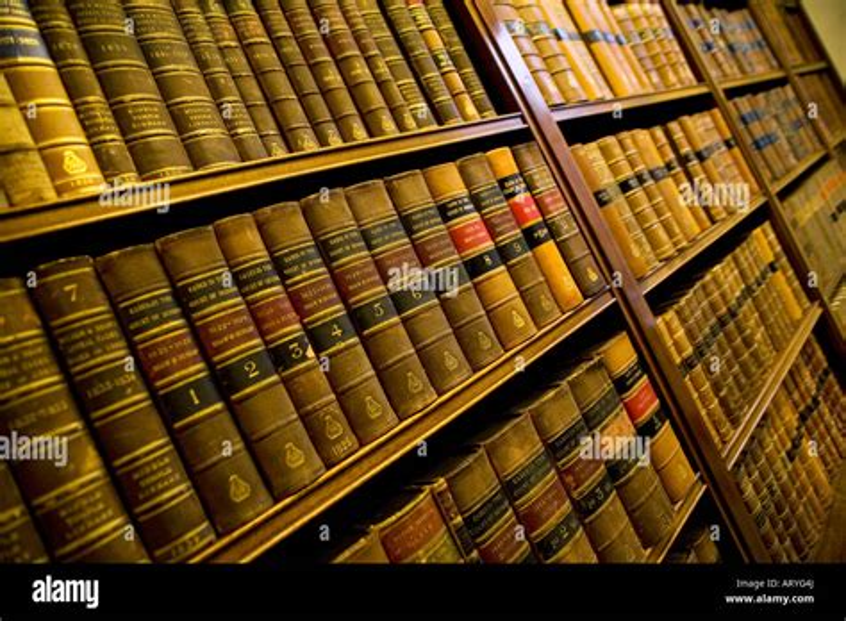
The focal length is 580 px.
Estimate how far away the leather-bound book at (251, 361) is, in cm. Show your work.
Edges: (180, 231), (304, 488)
Physical size: about 32.2 cm
Apparent size = sqrt((304 - 180)^2 + (488 - 231)^2) = 285 px
Depth = focal length * physical size / apparent size = 580 * 32.2 / 285 = 65.5 cm
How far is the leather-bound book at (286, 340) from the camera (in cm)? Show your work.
Edges: (230, 216), (343, 460)
Physical size: about 32.2 cm
Apparent size = sqrt((343 - 230)^2 + (460 - 216)^2) = 269 px
Depth = focal length * physical size / apparent size = 580 * 32.2 / 269 = 69.4 cm
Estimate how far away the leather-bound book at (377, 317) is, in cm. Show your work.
Edges: (317, 193), (419, 411)
Physical size: about 32.4 cm
Apparent size = sqrt((419 - 317)^2 + (411 - 193)^2) = 241 px
Depth = focal length * physical size / apparent size = 580 * 32.4 / 241 = 78.0 cm
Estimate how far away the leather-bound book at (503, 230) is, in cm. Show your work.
Edges: (467, 156), (550, 323)
Physical size: about 32.1 cm
Apparent size = sqrt((550 - 467)^2 + (323 - 156)^2) = 186 px
Depth = focal length * physical size / apparent size = 580 * 32.1 / 186 = 100.1 cm
